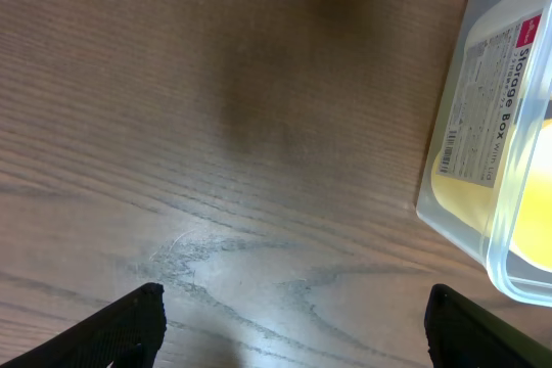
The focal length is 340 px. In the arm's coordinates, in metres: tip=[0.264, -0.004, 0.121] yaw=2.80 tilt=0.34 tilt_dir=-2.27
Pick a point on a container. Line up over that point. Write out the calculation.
Container: at (516, 199)
Spot straight below the gripper: (271, 210)
Error right in the image ≈ 0.098 m
Error up in the image ≈ 0.024 m
Image right, in the arm's axes = (cos(yaw), sin(yaw)) = (cos(2.80), sin(2.80)) = (-0.942, 0.335)
Image up, in the arm's axes = (-sin(yaw), cos(yaw)) = (-0.335, -0.942)
Move = error right · image right + error up · image up = 0.098 · (-0.942, 0.335) + 0.024 · (-0.335, -0.942) = (-0.100, 0.010) m
Goal = tip + move = (0.264, -0.004) + (-0.100, 0.010) = (0.164, 0.006) m
Distance to move = √((-0.100)² + 0.010²) = 0.100 m
Already lined up (within 0.02 m)? 0.100 ≥ 0.02, so no
